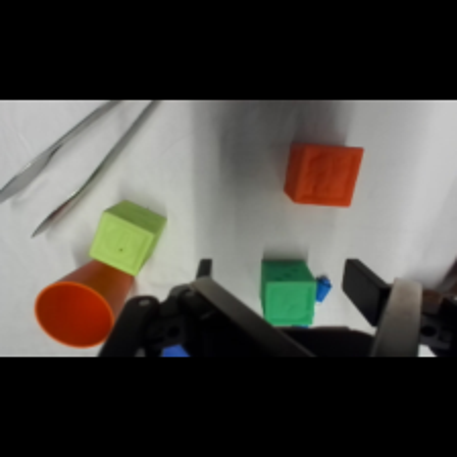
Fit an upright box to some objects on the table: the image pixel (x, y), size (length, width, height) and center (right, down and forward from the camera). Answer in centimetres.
red cube: [317, 174], [5.8, 5.4, 5.2], [9.0, -5.5, 25.1] cm
green cube: [129, 233], [6.1, 5.8, 4.9], [-10.6, 0.8, 27.5] cm

